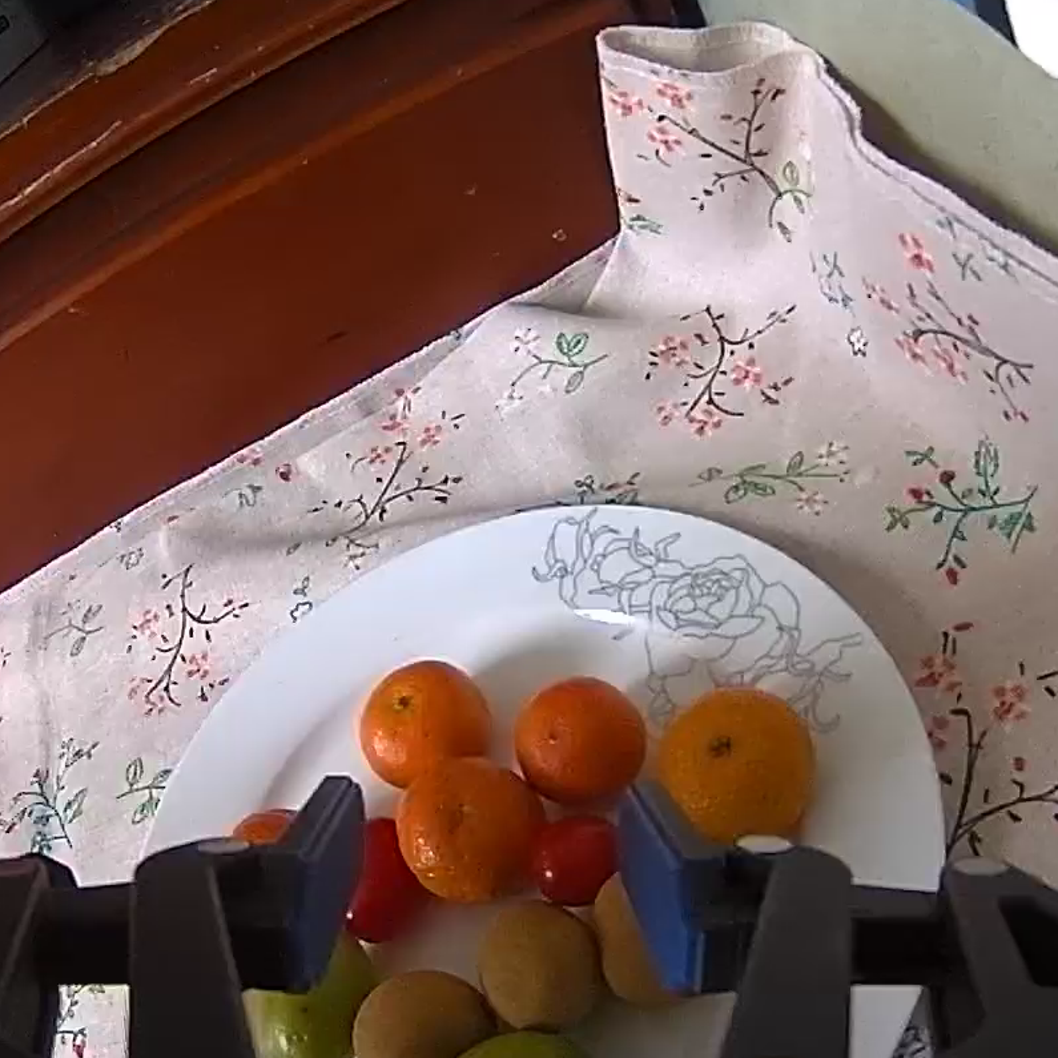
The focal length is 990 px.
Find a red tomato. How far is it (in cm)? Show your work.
Pixel: (576, 853)
Opposite edges: (574, 816), (574, 905)
Size in the image = 905 - 816 = 89 px
Physical size ~ 1.9 cm
Distance from the camera = focal length * physical size / size in the image = 990 * 1.9 / 89 = 21.1 cm
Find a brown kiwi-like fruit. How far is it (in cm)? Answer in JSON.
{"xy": [414, 1022], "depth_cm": 18.7}
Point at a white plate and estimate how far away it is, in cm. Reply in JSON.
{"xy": [658, 602], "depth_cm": 25.2}
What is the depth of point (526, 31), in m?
0.285
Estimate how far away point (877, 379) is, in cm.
26.7
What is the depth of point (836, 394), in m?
0.275
